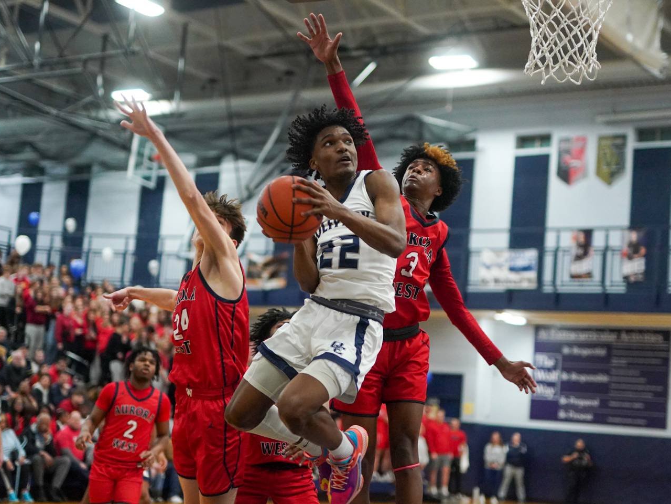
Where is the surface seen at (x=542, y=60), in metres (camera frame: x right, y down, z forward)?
(4.53, -4.19, 18.76)

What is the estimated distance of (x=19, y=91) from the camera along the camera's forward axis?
23.3 m

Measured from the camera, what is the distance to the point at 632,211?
66.2 feet

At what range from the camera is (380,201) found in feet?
14.4

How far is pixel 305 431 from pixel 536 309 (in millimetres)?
15785

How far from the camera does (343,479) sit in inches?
180

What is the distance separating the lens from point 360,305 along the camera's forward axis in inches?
173

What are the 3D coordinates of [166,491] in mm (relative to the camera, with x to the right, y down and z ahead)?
(-2984, 4227, 15065)

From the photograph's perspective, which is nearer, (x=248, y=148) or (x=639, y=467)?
(x=639, y=467)

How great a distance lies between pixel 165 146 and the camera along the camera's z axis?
14.7 feet

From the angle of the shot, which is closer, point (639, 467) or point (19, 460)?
point (19, 460)

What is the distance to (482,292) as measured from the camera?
65.2 ft

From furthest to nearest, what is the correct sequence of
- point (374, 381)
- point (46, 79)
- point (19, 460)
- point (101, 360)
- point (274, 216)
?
1. point (46, 79)
2. point (101, 360)
3. point (19, 460)
4. point (374, 381)
5. point (274, 216)

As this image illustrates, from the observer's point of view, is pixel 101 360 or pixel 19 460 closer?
pixel 19 460

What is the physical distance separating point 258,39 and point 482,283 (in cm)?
805

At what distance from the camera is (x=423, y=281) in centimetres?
544

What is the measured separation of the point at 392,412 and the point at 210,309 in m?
1.27

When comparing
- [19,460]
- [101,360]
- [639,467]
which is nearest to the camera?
[19,460]

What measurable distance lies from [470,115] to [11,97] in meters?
11.2

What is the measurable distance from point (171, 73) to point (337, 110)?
1987 centimetres

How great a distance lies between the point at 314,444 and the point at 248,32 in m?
17.5

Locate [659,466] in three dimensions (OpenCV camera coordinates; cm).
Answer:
(709, 468, 1881)

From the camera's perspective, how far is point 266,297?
21643 millimetres
